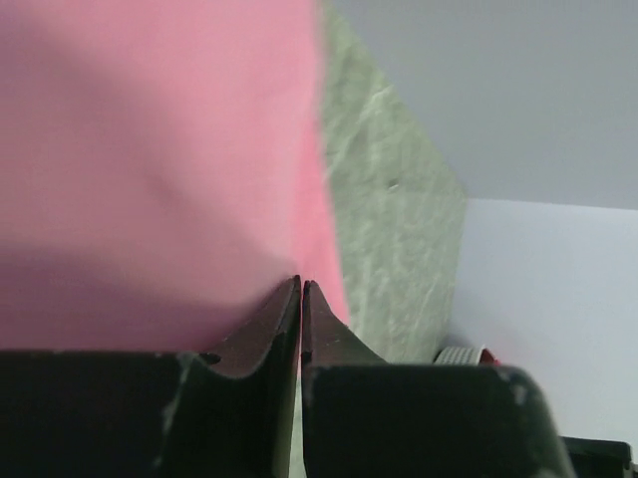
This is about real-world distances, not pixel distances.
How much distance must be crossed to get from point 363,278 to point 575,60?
25.3 centimetres

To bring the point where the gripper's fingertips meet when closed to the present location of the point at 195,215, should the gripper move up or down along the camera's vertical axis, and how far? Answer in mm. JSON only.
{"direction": "up", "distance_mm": 29}

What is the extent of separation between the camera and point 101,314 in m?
0.14

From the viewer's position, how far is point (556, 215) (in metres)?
0.90

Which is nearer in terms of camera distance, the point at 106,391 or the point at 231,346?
the point at 106,391

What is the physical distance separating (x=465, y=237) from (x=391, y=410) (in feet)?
3.37

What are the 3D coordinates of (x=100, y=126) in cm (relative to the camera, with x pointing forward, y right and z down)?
(13.1, -7.4, -3.9)

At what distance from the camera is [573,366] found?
866 millimetres

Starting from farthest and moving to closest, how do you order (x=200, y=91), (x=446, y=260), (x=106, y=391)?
1. (x=446, y=260)
2. (x=200, y=91)
3. (x=106, y=391)

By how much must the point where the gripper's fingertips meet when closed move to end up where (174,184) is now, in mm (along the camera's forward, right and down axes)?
(8, -52, -41)

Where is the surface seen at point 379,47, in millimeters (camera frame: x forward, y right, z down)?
(319, 51, -160)

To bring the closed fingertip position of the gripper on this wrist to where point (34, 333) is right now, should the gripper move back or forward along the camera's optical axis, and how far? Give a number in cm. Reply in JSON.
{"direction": "back", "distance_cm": 2.9}

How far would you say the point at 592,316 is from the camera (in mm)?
855

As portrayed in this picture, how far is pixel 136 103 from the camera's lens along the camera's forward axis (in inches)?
5.51

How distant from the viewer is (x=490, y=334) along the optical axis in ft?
3.11

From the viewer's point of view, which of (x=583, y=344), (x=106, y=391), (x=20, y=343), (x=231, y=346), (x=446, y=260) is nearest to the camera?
(x=106, y=391)

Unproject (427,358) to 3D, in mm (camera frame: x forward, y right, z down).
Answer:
(761, 214, 230)

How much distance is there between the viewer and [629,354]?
82.2 cm

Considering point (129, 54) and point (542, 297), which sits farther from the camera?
point (542, 297)

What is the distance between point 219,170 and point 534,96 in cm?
33.9

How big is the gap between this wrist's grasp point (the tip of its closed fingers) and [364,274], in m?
0.25

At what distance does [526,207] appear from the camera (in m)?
0.93

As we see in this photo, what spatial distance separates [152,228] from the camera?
15.0cm

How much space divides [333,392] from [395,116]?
1.349 ft

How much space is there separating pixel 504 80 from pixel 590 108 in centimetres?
10.6

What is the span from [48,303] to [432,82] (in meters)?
0.36
